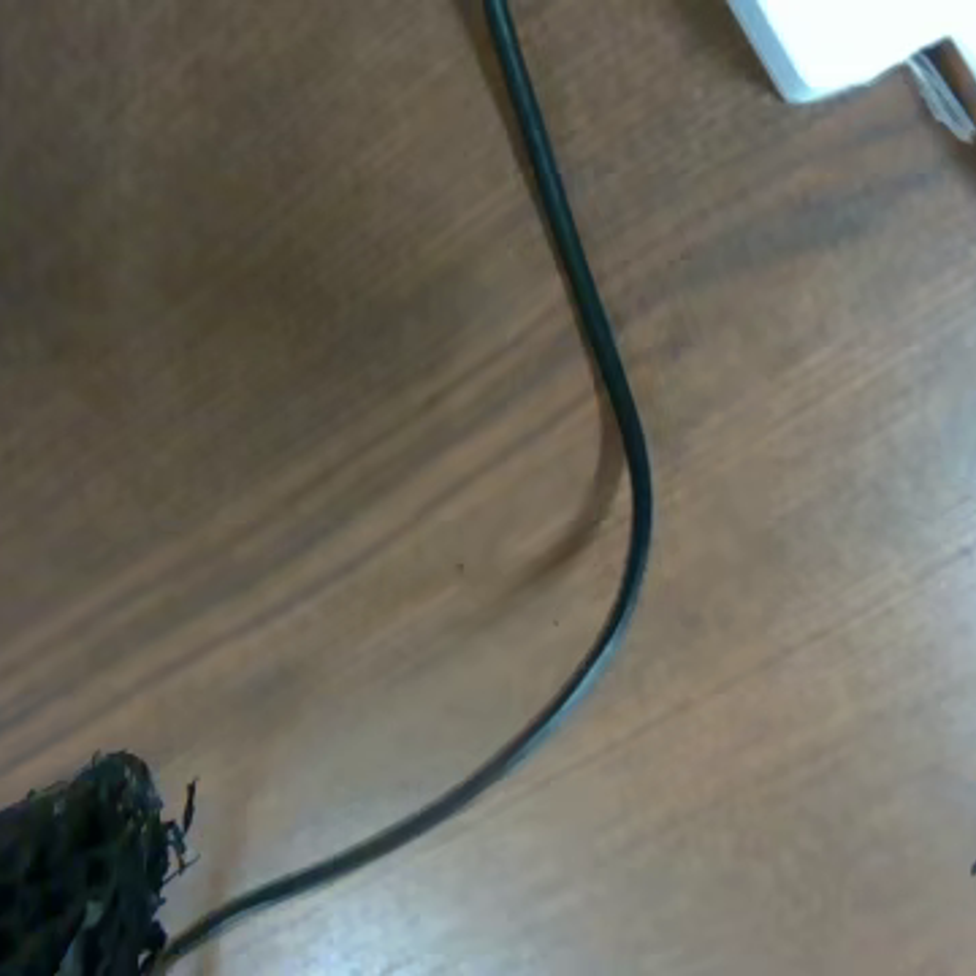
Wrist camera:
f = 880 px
Operator: How much approach distance remains between the fingertips and the white adapter at [830, 42], in meters?
Robot: About 0.095 meters.
Operator: You're looking through the wrist camera. How would you move to aim straight at the white adapter at [830, 42], in meters?
Robot: Right 0.041 meters; up 0.078 meters.
